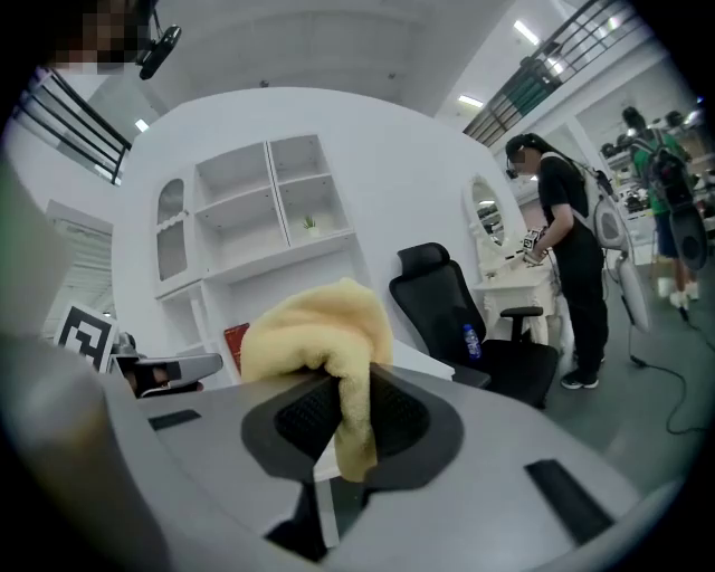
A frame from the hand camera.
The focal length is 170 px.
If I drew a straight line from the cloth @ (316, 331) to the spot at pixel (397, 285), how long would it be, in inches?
32.8 in
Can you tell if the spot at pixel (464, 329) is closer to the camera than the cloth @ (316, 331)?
no
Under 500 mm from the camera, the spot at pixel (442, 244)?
no
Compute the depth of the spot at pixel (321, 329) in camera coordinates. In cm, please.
9.4 cm
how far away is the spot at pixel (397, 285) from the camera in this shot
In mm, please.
892 mm
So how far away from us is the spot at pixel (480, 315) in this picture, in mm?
886 mm
